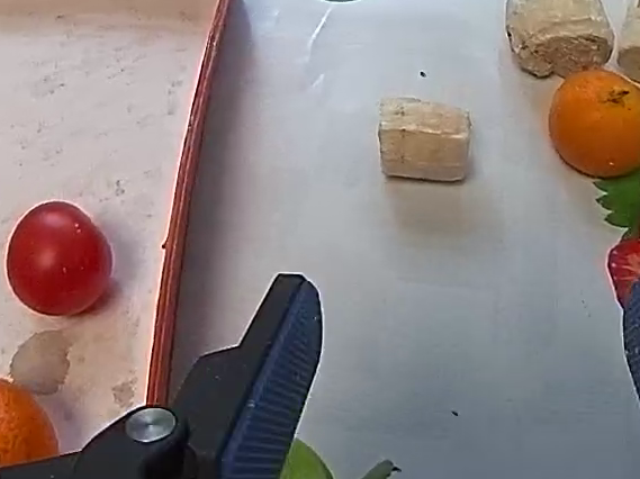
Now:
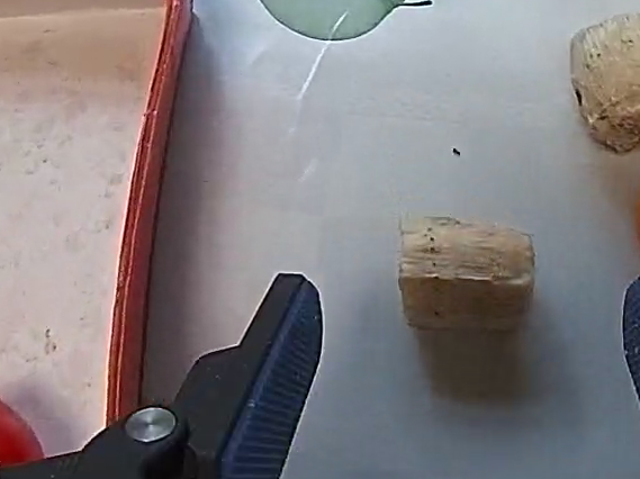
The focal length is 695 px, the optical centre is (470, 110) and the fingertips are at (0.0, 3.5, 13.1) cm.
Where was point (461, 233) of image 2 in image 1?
[422, 106]
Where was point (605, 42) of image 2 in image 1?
out of view
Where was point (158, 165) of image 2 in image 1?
[214, 68]
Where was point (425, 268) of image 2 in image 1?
[396, 123]
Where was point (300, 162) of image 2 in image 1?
[311, 78]
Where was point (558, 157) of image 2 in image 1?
[495, 78]
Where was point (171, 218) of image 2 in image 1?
[217, 111]
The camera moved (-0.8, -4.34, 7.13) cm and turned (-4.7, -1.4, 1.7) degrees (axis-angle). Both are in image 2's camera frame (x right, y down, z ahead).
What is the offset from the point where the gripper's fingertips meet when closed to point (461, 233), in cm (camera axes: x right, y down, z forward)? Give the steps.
In image 1: (422, 106)
Lens distortion: small
Corrected for the turn = (422, 106) rotated by (4.7, 1.4, -1.7) degrees = (438, 50)
Parallax in y = 50 - 233 = -183 px
Pixels from centre = 50 - 110 = -60 px
Depth = (focal length · move down - pixels from centre · move ahead) / parallax = (695 · (-4.34) - (-60) · 7.13) / (-183) = (-3016.3 - (-427.8)) / (-183) = -2588.5 / (-183) = 14.1 cm
Right of the camera = (x - centre x) · depth / focal length = (461 - 470) · 14.1 / 695 = -0.2 cm
Down from the camera = (y - centre y) · depth / focal length = (233 - 110) · 14.1 / 695 = 2.5 cm
From the fingertips = (right, down, depth) - fingertips = (-0.2, 2.5, 14.1) - (0.0, 3.5, 13.1) = (-0.2, -1.0, 1.0) cm
Between the fingers? maybe
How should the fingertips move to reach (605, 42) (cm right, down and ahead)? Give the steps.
In image 1: out of view, so can't triangulate
Depth by eye ≈ 16.5 cm
Right of the camera = (x - centre x) · depth / focal length = (605 - 470) · 16.5 / 695 = 3.2 cm
Down from the camera = (y - centre y) · depth / focal length = (42 - 110) · 16.5 / 695 = -1.6 cm
From the fingertips = (right, down, depth) - fingertips = (3.2, -1.6, 16.5) - (0.0, 3.5, 13.1) = (3.2, -5.1, 3.4) cm
Between the fingers? no
